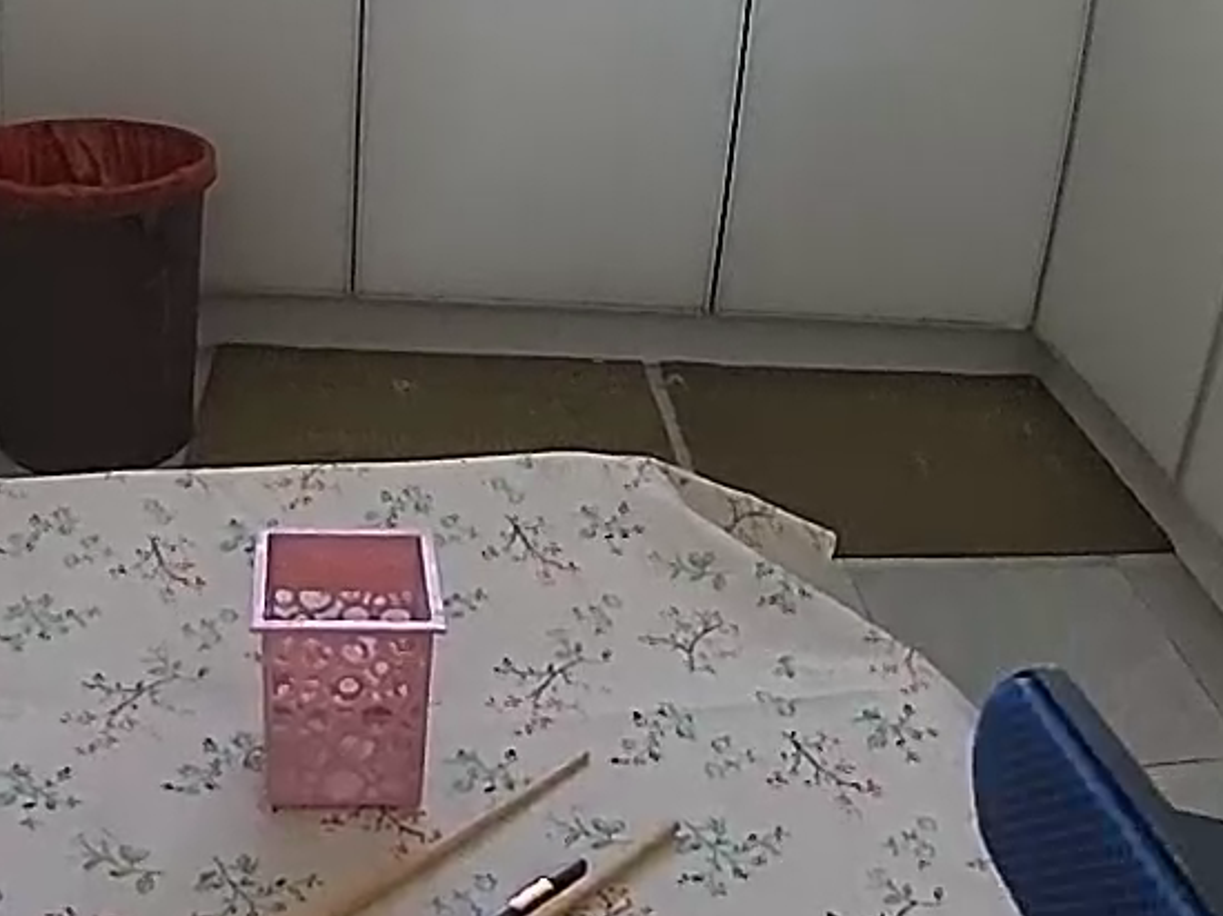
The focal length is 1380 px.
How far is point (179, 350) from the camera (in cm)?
130.5
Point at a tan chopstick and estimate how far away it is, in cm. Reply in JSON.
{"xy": [345, 905], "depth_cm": 50.8}
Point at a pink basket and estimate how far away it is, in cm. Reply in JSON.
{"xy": [383, 643], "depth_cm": 52.8}
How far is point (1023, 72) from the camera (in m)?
1.403
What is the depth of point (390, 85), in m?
1.420
